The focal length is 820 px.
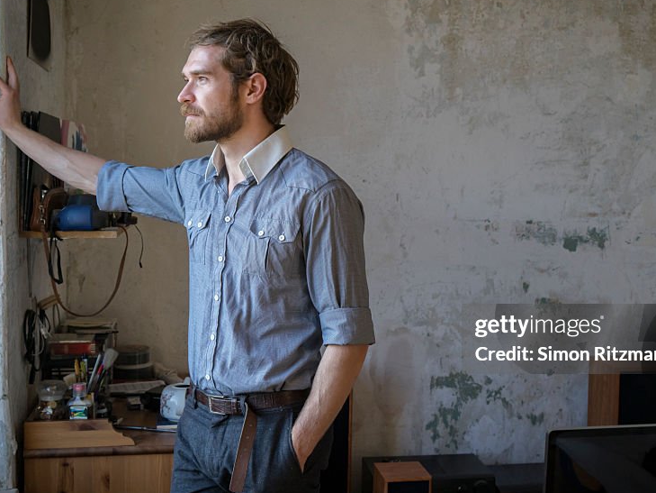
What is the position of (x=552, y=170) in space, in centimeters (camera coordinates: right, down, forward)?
(96, -32, 345)

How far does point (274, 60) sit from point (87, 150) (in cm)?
138

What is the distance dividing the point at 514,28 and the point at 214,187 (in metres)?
1.87

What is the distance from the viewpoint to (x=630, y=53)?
3454mm

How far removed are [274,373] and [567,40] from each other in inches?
87.6

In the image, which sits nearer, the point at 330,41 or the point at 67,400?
the point at 67,400

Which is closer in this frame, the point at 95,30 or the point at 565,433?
the point at 565,433

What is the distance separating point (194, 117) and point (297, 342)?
583 mm

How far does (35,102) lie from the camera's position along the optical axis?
2.64m

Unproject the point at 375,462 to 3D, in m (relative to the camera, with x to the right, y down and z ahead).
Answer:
(0.19, 0.84, 3.17)

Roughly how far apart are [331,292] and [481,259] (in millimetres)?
1719

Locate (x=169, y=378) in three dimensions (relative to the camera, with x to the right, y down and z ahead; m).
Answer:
(-0.59, 0.49, 3.09)

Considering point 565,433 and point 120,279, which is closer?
point 565,433

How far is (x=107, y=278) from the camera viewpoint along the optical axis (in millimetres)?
3232

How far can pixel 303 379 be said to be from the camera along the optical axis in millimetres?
1916

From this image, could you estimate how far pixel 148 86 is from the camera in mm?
3189

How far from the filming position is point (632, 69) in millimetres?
3461

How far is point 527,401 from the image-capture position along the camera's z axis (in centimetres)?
354

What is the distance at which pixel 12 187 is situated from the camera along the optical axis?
2.31 metres

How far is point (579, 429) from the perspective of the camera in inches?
99.4

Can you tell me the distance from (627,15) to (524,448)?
1.93 m
